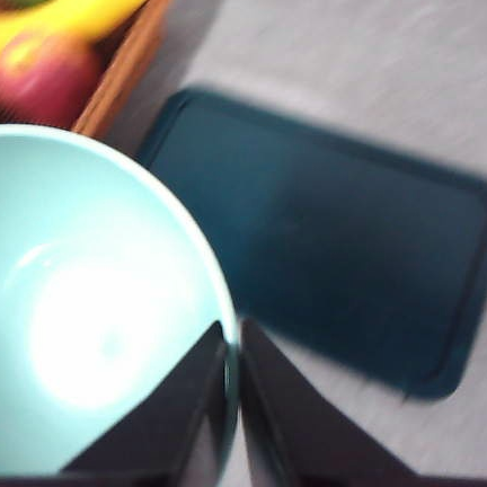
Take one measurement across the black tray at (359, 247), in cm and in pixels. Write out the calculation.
Actual size ~ 15.2 cm
Opposite edges: (279, 330), (341, 136)
Size in the image = sqrt((341 - 279)**2 + (330 - 136)**2) = 204 px
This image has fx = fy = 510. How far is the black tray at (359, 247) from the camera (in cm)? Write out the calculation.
Distance from the camera = focal length * actual size / size in the image = 510 * 15.2 / 204 = 38.0 cm
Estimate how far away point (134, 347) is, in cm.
16.8
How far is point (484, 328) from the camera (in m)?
0.33
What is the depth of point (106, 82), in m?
0.36
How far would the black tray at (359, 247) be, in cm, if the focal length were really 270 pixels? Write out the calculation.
Distance from the camera = focal length * actual size / size in the image = 270 * 15.2 / 204 = 20.1 cm
